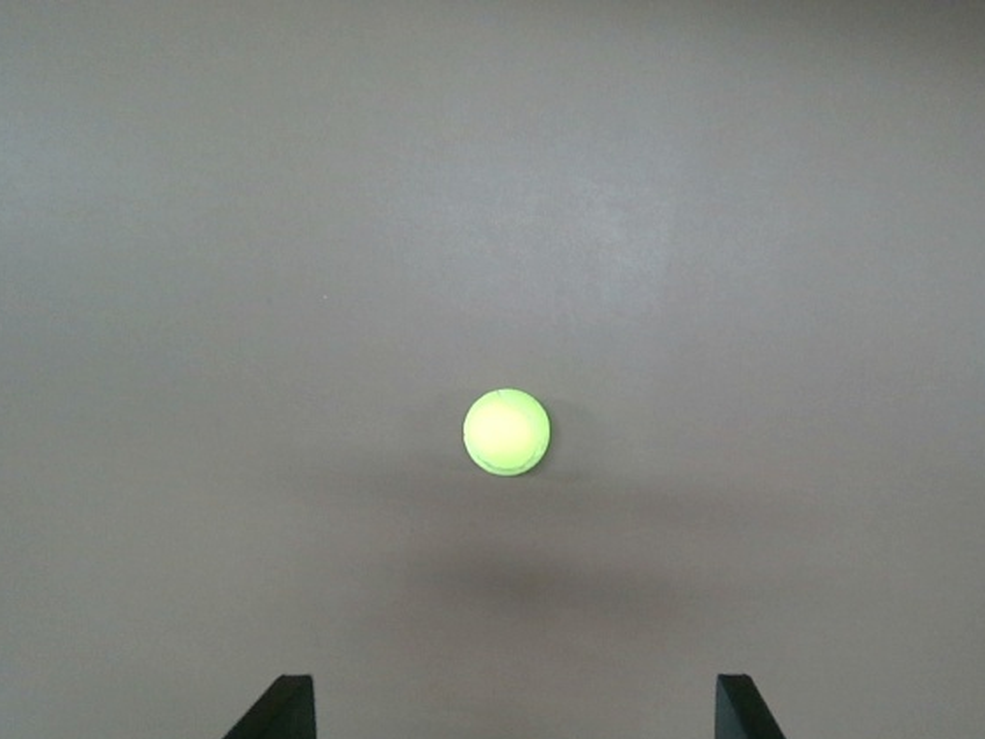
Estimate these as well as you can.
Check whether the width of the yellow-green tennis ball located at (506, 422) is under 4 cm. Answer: No
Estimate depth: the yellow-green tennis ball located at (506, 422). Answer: 51.4 cm
